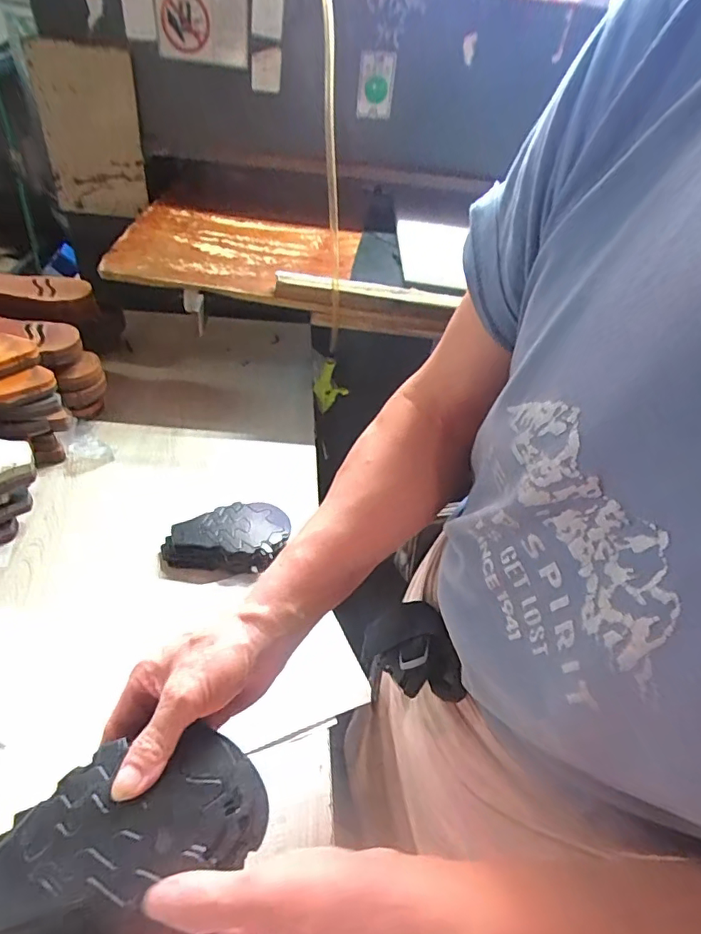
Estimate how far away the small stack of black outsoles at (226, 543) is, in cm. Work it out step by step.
Endpoints: (165, 538), (289, 538)
Real span ≈ 16.1 cm
Span in the image = 289 − 165 = 124 px
Focal length ≈ 510 px
Distance from the camera = focal length × real span / span in the image = 510 × 16.1 / 124 = 66.2 cm
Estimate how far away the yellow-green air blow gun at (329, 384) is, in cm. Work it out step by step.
Endpoints: (332, 358), (322, 414)
Real span ≈ 10.2 cm
Span in the image = √((332 − 322)² + (414 − 358)²) = 57 px
Distance from the camera = focal length × real span / span in the image = 510 × 10.2 / 57 = 91.3 cm
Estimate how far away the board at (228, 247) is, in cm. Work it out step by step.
Endpoints: (115, 240), (350, 273)
Real span ≈ 40.9 cm
Span in the image = √((350 − 115)² + (273 − 240)²) = 237 px
Distance from the camera = focal length × real span / span in the image = 510 × 40.9 / 237 = 88.0 cm
